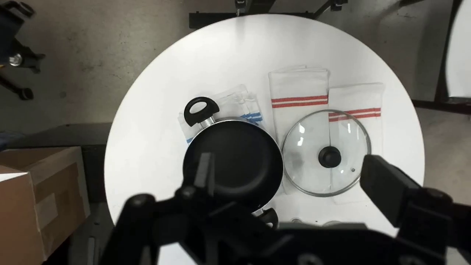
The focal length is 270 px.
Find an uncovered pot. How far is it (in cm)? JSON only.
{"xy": [239, 158], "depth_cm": 75.3}
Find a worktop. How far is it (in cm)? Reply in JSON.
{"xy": [158, 110], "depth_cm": 74.2}
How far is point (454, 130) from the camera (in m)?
1.56
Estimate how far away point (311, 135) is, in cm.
74.5
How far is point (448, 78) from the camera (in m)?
1.01
